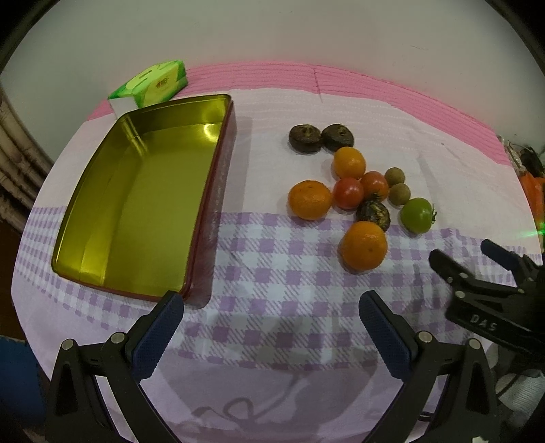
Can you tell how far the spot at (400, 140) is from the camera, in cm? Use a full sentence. The distance from the camera to the spot at (400, 140) is 24.6 centimeters.
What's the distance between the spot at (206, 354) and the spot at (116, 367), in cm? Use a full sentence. From the spot at (206, 354) to the spot at (116, 367) it is 11.3 centimeters.
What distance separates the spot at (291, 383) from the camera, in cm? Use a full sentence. Relative to the camera, the spot at (291, 383) sits at a depth of 13.7 centimeters.
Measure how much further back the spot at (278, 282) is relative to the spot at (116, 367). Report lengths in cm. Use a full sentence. From the viewpoint, the spot at (278, 282) is farther than the spot at (116, 367) by approximately 12.5 centimeters.
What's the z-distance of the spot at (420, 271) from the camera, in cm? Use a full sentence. The distance from the camera to the spot at (420, 271) is 17.0 centimeters.
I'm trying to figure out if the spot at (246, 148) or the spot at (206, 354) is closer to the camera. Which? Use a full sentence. When the spot at (246, 148) and the spot at (206, 354) are compared by distance to the camera, the closer is the spot at (206, 354).
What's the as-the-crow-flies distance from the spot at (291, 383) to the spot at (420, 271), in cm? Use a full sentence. The real-world distance between the spot at (291, 383) and the spot at (420, 271) is approximately 16.0 centimeters.
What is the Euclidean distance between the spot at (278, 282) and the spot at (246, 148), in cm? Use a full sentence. The spot at (278, 282) and the spot at (246, 148) are 15.9 centimeters apart.
